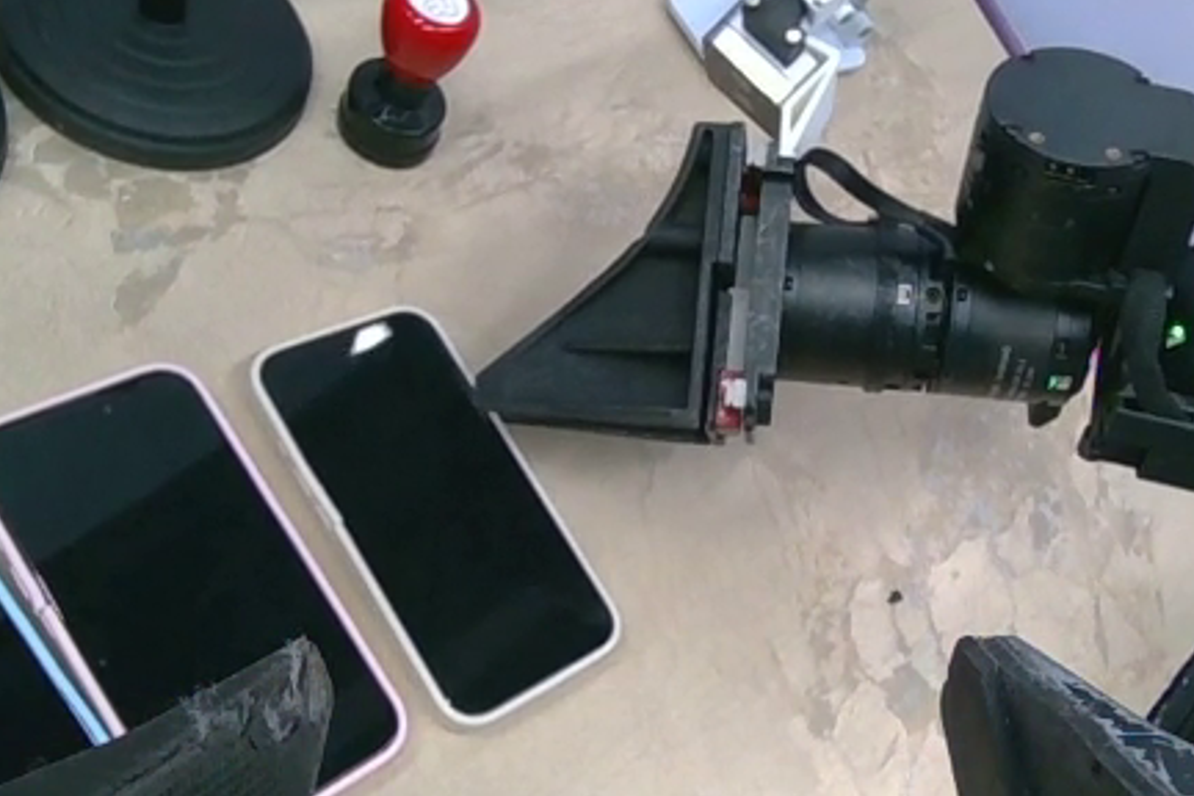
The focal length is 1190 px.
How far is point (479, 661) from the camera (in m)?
0.399
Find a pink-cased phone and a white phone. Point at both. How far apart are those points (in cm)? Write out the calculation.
Pink-cased phone: at (42, 606), depth ≈ 33.9 cm
White phone: at (415, 474), depth ≈ 41.7 cm
Difference across the image ≈ 9.5 cm
Depth difference = 41.7 - 33.9 = 7.8 cm
Total distance = sqrt(difference across the image^2 + depth difference^2) = sqrt(9.5^2 + 7.8^2) = 12.3 cm
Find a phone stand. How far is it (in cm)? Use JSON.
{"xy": [147, 37], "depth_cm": 43.1}
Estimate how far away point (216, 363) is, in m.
0.410
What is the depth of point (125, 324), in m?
0.401
